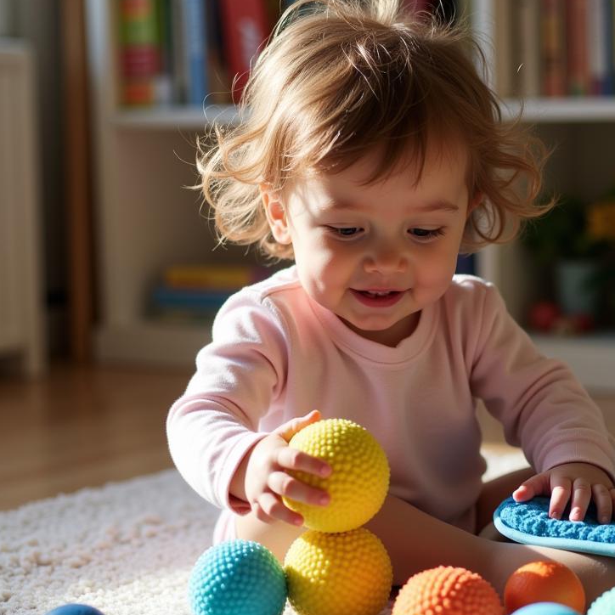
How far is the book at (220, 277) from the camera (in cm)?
276.8
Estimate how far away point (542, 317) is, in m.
2.512
